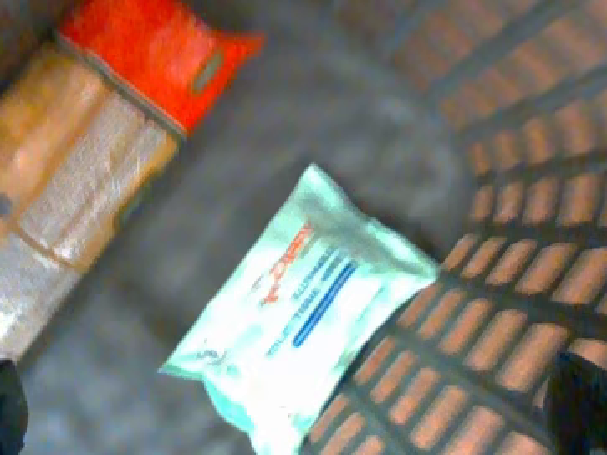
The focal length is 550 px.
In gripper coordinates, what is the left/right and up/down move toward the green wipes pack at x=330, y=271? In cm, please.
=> right by 2.1 / down by 8.1
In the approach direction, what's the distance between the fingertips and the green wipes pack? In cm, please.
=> 15.6
